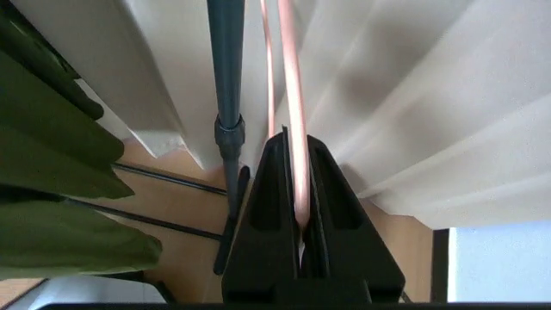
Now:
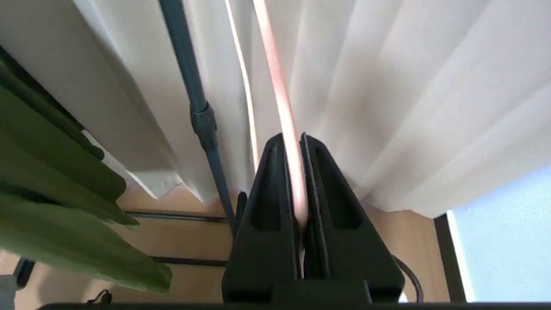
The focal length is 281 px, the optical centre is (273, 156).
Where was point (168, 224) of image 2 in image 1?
[164, 186]
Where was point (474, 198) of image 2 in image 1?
[485, 223]
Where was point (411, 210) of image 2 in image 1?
[413, 217]
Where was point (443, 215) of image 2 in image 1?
[445, 230]
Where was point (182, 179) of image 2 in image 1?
[185, 143]
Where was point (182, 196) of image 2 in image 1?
[183, 159]
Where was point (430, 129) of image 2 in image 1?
[472, 157]
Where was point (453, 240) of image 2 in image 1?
[448, 256]
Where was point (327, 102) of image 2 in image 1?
[368, 107]
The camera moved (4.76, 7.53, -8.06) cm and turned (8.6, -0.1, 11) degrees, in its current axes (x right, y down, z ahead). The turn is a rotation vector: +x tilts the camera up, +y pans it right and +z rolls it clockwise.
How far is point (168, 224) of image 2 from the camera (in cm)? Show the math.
Match in image 1: (164, 186)
Lens distortion: small
Corrected for the turn = (164, 186) rotated by (-8.6, 0.1, -11) degrees = (173, 251)
Disparity in y = 251 - 224 = 27 px
Pixels from centre = 251 - 156 = 95 px
Depth = (focal length · move down - pixels from centre · move ahead) / disparity = (281 · 7.53 - 95 · (-8.06)) / 27 = (2115.93 - (-765.7)) / 27 = 2881.63 / 27 = 106.7 cm
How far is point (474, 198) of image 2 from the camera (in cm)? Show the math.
Match in image 1: (485, 223)
Lens distortion: small
Corrected for the turn = (485, 223) rotated by (-8.6, 0.1, -11) degrees = (507, 225)
Disparity in x = 507 - 474 = 33 px
Pixels from centre = 507 - 273 = 234 px
Depth = (focal length · move right - pixels from centre · move ahead) / disparity = (281 · 4.76 - 234 · (-8.06)) / 33 = (1337.56 - (-1886.04)) / 33 = 3223.6 / 33 = 97.7 cm
